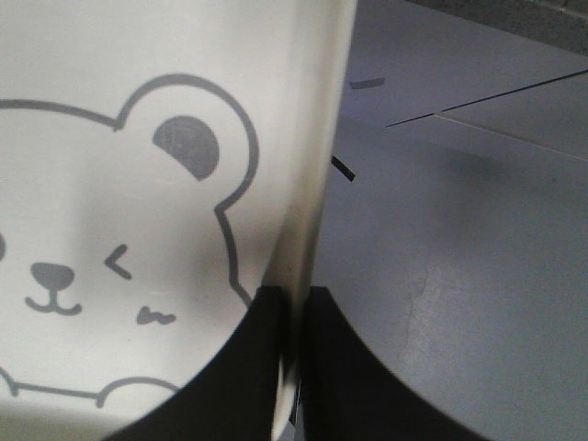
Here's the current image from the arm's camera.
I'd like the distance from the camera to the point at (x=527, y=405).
99.2 cm.

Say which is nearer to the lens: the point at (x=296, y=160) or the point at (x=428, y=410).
The point at (x=428, y=410).

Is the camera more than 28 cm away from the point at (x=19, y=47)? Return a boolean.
False

